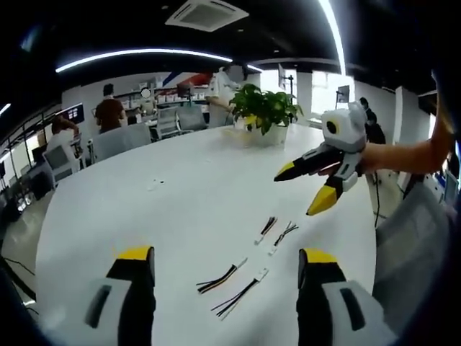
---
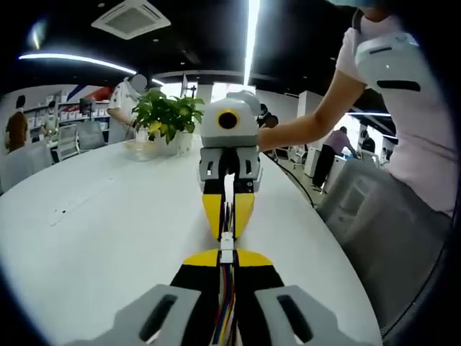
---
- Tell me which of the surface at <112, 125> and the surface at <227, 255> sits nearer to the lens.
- the surface at <227, 255>
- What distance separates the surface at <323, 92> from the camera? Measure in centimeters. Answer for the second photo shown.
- 391.3 centimetres
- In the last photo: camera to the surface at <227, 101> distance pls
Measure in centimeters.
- 18.3 centimetres
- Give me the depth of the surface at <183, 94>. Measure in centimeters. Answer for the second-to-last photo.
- 407.6 centimetres
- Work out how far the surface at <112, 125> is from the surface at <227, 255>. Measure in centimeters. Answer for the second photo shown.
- 155.6 centimetres
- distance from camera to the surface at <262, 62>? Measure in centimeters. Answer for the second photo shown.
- 328.1 centimetres
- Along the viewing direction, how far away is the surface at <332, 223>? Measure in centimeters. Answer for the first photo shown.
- 27.1 centimetres
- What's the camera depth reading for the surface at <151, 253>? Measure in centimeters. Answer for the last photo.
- 17.6 centimetres
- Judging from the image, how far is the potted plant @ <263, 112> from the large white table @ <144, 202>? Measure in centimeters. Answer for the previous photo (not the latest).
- 62.4 centimetres
